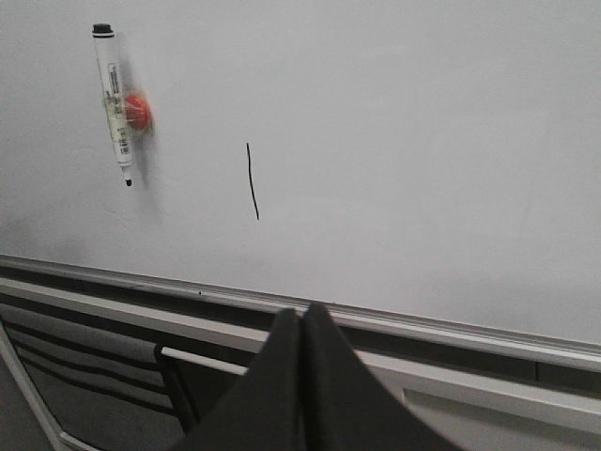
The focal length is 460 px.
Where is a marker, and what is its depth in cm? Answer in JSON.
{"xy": [105, 42], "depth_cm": 36.1}
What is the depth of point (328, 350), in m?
0.088
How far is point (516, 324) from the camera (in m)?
0.316
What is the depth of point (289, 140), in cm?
34.3
